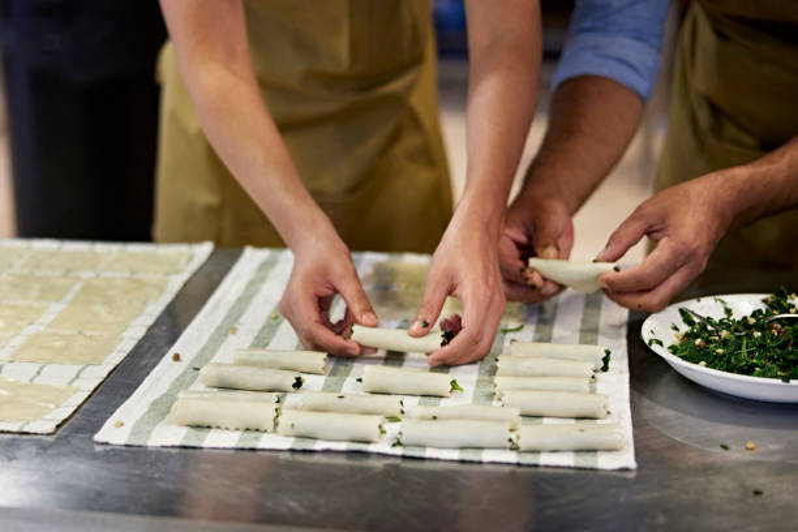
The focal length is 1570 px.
* **the rolled pasta tube near (467, 413) longest dimension:** 9cm.
* **depth reading for the rolled pasta tube near (467, 413):** 123cm.
* **lens-to-green and white striped cloth near (270, 330) distance:** 140cm.
